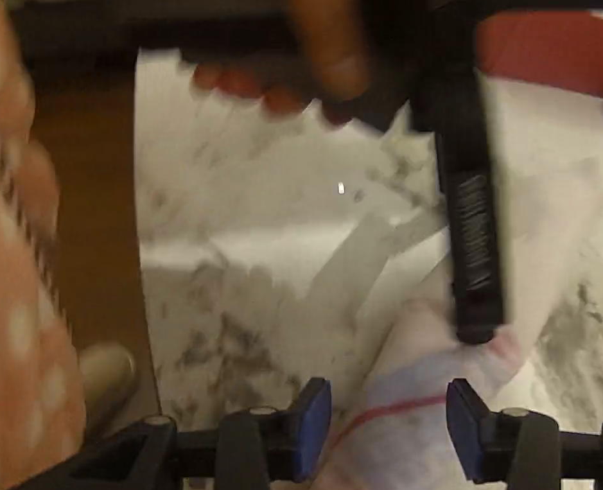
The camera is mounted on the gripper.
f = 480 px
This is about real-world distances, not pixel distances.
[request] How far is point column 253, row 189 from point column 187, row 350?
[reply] about 103 millimeters
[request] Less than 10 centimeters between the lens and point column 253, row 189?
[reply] no
